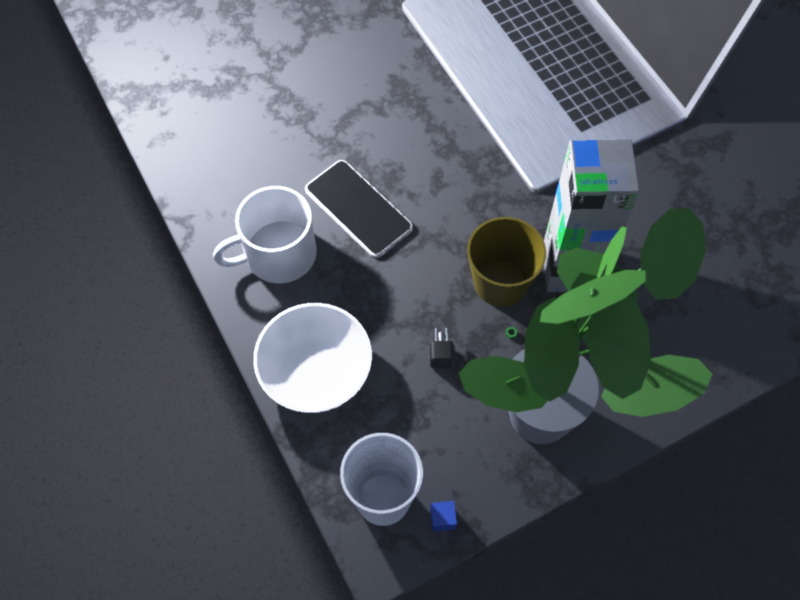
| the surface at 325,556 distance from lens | 176 centimetres |
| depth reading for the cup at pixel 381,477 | 111 centimetres |
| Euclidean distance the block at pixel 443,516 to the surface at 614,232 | 36 centimetres |
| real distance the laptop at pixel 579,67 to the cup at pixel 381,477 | 63 centimetres |
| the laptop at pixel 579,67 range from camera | 135 centimetres |
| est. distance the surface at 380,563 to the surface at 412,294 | 33 centimetres |
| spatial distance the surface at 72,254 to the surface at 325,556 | 81 centimetres |
